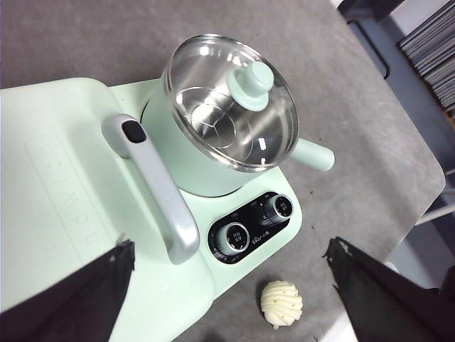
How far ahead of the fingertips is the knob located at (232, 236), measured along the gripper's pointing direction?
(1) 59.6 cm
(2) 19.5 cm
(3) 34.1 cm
2
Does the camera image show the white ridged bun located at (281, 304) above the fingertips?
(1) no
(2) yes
1
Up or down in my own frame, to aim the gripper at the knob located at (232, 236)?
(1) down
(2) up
1
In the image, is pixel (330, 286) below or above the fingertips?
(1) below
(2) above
1
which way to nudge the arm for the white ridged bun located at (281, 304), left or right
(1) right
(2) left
1
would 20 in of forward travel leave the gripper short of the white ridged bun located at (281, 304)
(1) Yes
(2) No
2
